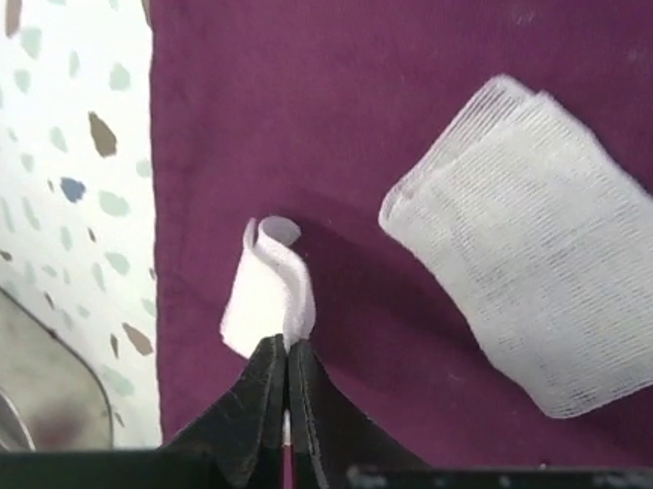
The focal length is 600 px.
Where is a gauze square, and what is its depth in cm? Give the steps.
Location: (563, 286)
Edge pixels: (482, 347), (646, 193)
Size in pixels = √((646 − 482)² + (347 − 193)²) = 225 px
Actual size ≈ 5.0 cm
Distance = focal length × actual size ÷ size in pixels = 600 × 5.0 ÷ 225 = 13.3 cm
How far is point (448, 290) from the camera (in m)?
0.149
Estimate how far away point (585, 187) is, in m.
0.121
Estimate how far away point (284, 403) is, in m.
0.110
